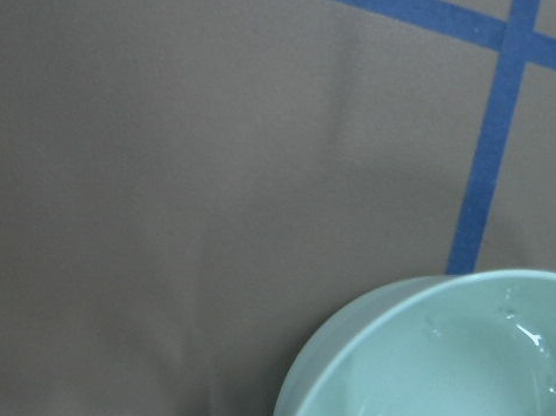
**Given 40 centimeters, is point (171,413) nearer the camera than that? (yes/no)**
Yes

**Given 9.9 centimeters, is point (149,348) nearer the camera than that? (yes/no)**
No

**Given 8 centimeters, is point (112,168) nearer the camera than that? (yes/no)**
No

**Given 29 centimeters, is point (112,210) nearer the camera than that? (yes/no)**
Yes

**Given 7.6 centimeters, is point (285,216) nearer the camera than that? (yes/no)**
No

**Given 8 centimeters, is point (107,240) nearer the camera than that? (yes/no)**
No

